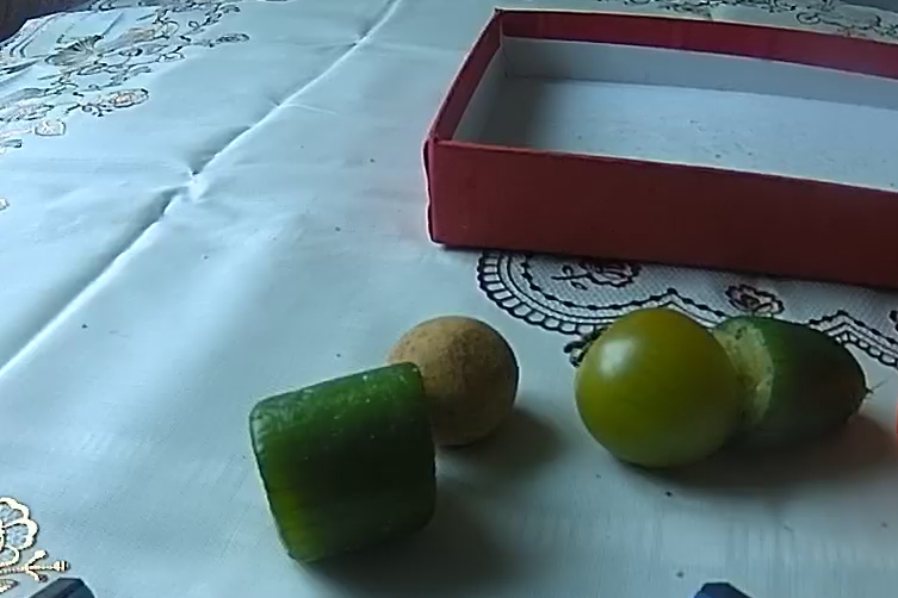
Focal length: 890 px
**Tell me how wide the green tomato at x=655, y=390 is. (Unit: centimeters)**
~3.3 centimeters

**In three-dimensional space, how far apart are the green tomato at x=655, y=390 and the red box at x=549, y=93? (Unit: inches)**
~9.8 inches

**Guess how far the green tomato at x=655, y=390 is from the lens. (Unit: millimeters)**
~177 millimeters

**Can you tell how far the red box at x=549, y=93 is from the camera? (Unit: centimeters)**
~38.7 centimeters

